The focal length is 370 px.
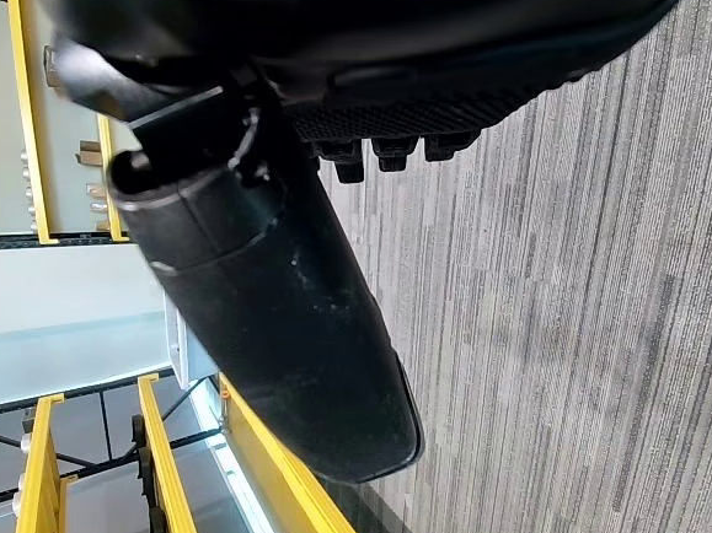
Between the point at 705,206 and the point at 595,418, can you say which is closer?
the point at 705,206

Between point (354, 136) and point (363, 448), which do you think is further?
point (363, 448)

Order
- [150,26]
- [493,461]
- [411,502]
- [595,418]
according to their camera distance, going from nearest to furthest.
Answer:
[150,26], [595,418], [493,461], [411,502]

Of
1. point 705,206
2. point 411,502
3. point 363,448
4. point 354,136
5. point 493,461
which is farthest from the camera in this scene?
point 411,502

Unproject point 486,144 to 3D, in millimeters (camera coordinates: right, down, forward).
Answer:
(270, -257, 779)

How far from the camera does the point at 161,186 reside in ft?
0.23

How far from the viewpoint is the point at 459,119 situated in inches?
3.22

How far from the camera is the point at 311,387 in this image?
9.6 centimetres

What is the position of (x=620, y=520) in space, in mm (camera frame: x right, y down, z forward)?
(436, 419, 613)

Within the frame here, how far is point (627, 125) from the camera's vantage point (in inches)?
22.48

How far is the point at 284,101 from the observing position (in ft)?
0.21

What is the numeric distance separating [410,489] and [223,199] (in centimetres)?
120.4

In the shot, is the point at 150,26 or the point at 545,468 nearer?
the point at 150,26

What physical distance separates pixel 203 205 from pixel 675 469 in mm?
760

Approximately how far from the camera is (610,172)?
1.952 ft

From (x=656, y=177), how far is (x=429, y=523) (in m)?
0.98

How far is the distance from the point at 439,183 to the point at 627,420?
58.7cm

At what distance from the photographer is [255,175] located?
2.75 inches

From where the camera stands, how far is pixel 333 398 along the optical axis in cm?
10.0

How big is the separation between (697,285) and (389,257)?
678 millimetres

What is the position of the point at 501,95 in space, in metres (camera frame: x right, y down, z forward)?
(0.028, -0.033, 0.072)

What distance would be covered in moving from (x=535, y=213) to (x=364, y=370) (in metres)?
0.70

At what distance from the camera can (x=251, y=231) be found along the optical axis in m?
0.07
